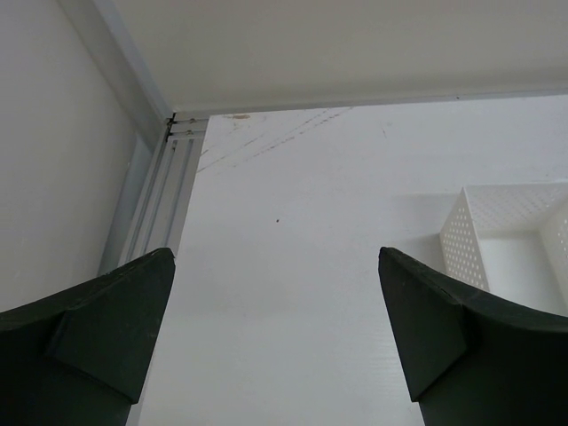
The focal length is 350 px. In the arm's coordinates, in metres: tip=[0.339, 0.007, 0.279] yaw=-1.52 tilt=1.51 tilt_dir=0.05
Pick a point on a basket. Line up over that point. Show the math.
Basket: at (503, 235)
Going straight down, the gripper lands at: (309, 377)
Gap right in the picture ≈ 0.243 m
Gap up in the picture ≈ 0.148 m
Picture right, in the arm's axes = (cos(yaw), sin(yaw)) = (cos(-1.52), sin(-1.52)) = (0.051, -0.999)
Picture up, in the arm's axes = (-sin(yaw), cos(yaw)) = (0.999, 0.051)
Move = gap right * picture right + gap up * picture up = 0.243 * (0.051, -0.999) + 0.148 * (0.999, 0.051) = (0.160, -0.235) m
Goal = tip + move = (0.339, 0.007) + (0.160, -0.235) = (0.499, -0.228) m
Length of the move = sqrt(0.160^2 + (-0.235)^2) = 0.284 m
Lined up before moving (within 0.02 m)? 0.284 >= 0.02, so no
